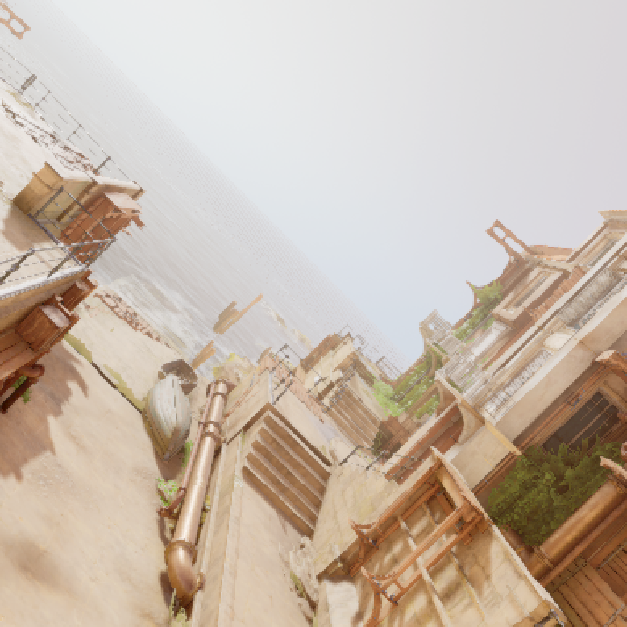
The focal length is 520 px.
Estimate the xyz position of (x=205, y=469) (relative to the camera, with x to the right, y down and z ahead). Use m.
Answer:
(-3.19, 4.38, 15.50)

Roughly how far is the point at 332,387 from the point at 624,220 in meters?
18.3

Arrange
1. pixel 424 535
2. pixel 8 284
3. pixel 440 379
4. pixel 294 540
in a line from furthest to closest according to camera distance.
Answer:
pixel 440 379 → pixel 294 540 → pixel 424 535 → pixel 8 284

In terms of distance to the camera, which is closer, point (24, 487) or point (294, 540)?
point (24, 487)

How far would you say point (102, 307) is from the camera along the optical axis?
85.4ft

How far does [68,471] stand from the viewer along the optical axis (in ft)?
38.7

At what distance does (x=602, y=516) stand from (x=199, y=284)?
49470 mm

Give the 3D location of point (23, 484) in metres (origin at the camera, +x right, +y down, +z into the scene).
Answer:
(-5.55, 3.17, 10.00)

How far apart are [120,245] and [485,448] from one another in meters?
37.2

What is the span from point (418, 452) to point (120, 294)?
21624 millimetres

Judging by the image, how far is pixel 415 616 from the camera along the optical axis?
11367 millimetres

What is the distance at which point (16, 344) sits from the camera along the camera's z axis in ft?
30.1

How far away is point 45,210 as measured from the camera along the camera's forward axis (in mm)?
12038

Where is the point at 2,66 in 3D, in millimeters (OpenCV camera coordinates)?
(-42214, -33341, 62982)

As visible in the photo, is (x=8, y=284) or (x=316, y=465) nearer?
(x=8, y=284)

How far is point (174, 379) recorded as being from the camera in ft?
65.1

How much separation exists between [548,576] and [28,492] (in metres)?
13.0

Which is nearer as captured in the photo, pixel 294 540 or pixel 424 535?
pixel 424 535

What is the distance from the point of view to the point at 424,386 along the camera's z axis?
3169 centimetres

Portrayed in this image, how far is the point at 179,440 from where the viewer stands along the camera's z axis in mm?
16758

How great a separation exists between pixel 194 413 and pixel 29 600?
42.1ft

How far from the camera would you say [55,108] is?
70986mm

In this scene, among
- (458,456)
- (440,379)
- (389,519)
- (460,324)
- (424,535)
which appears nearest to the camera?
(424,535)
